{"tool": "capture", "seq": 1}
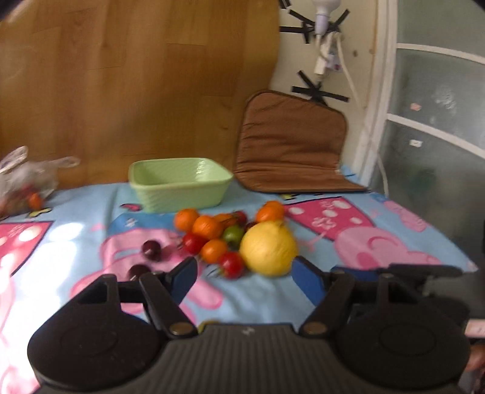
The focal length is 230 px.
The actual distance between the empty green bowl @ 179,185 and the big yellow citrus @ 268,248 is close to 16.8 cm.
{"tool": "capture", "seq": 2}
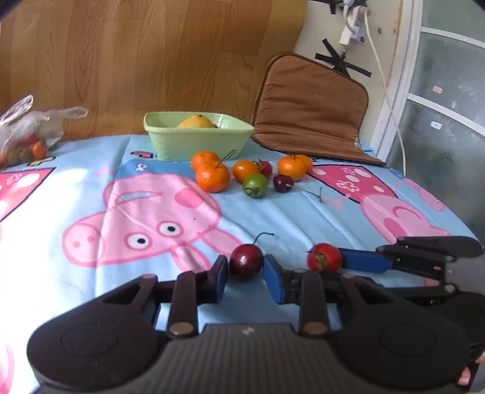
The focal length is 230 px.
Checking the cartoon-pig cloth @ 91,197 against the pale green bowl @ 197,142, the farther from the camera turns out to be the pale green bowl.
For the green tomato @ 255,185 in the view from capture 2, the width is 2.8 cm.
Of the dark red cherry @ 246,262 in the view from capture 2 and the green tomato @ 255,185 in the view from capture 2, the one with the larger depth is the green tomato.
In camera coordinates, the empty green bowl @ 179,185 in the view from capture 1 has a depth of 31.6 cm.
